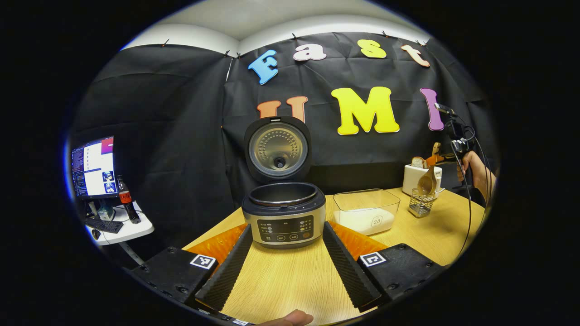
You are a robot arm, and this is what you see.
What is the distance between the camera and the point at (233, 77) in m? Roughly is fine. 0.87
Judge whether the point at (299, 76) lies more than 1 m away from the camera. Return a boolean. false
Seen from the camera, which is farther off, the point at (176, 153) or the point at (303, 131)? point at (176, 153)
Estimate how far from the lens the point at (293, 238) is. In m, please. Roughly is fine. 0.27
